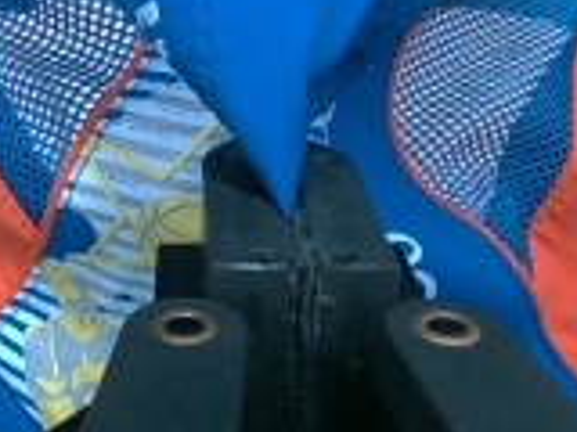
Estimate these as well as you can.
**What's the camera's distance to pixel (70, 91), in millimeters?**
120 millimeters

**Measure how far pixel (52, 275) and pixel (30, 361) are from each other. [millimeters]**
18 millimeters

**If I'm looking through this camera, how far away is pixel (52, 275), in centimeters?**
13.2 centimeters

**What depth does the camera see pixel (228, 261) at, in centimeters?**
8.2 centimeters

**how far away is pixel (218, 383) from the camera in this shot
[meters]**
0.064 meters

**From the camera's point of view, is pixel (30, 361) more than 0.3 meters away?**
no

